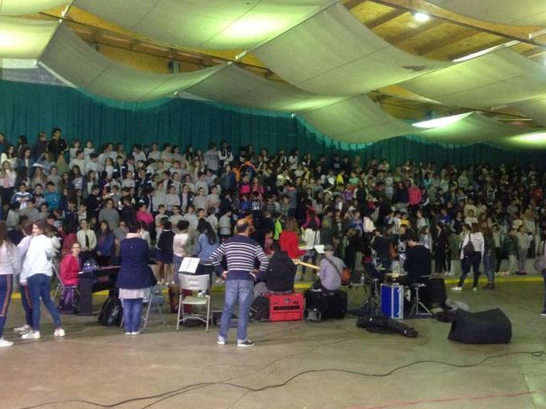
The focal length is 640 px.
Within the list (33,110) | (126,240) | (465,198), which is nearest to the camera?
(126,240)

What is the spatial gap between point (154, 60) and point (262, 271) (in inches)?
478

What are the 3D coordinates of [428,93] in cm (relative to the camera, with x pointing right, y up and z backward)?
(412, 293, -1699)

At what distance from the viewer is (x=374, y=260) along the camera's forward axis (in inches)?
536

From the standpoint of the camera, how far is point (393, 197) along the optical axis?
20489 mm

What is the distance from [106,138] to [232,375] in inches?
555

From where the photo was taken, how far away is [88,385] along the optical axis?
5.62 meters

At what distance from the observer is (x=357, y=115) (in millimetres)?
19202

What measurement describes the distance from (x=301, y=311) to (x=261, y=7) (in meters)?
5.42

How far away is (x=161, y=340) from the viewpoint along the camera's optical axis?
7915 millimetres

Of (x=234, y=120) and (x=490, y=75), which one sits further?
(x=234, y=120)

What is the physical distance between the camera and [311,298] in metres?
9.89

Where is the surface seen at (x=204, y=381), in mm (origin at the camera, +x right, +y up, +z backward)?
(-626, -1623, -5861)

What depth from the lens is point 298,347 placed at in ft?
25.1

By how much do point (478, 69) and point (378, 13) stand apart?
274cm

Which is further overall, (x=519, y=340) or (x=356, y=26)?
(x=356, y=26)

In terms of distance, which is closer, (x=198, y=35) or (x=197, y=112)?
(x=198, y=35)

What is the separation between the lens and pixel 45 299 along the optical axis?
25.7 feet

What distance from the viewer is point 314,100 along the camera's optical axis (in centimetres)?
1913

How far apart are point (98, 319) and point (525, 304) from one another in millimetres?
7742

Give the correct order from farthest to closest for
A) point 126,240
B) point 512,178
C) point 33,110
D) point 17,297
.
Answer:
point 512,178 > point 33,110 > point 17,297 > point 126,240

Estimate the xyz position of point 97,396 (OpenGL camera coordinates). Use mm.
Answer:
(-1456, -1590, -5281)

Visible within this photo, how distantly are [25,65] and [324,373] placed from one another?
14666 mm
